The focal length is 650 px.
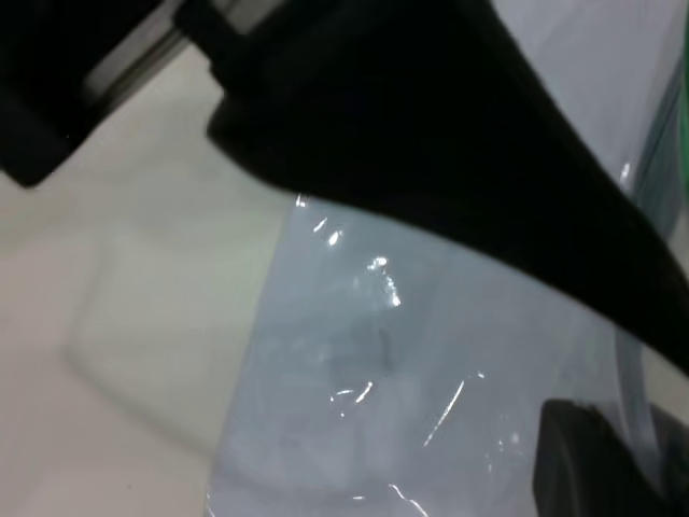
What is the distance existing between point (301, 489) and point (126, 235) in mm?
146

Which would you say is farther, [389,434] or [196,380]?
[196,380]

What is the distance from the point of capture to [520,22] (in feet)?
0.953

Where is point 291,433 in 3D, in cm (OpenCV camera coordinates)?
(-1.7, 6.0, 23.3)

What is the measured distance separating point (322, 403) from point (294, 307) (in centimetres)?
4.0

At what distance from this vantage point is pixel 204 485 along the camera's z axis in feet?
0.827

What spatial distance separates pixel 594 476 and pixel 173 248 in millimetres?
230

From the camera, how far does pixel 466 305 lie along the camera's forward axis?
0.768 ft

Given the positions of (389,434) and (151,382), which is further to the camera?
(151,382)

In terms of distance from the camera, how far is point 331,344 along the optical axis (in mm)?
239

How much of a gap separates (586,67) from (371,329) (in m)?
0.138

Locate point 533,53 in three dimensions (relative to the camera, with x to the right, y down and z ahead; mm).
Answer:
(81, -88, 276)

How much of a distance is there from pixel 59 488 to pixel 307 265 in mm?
133

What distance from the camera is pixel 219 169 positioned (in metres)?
0.304

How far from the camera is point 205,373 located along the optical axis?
0.268 meters

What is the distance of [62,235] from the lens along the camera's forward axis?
0.310 metres

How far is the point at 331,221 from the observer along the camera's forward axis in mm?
265

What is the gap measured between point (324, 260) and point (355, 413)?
0.062 metres

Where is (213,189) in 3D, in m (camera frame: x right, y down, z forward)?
(-0.057, -0.034, 0.301)

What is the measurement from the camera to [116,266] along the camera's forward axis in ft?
0.975
